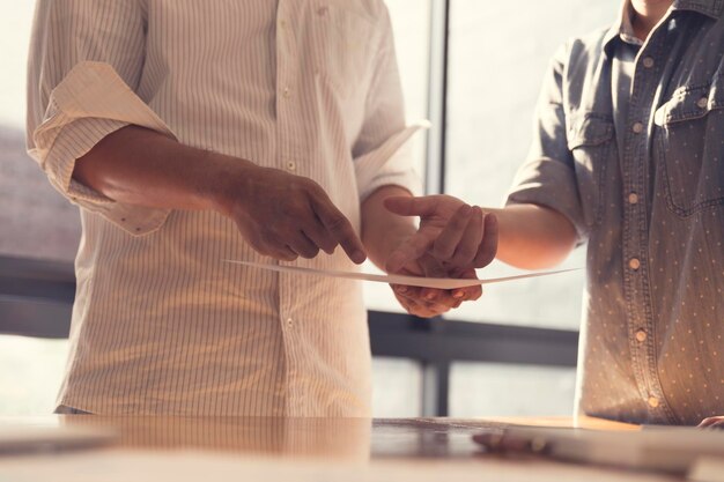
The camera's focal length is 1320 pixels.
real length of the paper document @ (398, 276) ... 12.6 inches
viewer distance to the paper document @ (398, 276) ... 46.4 inches
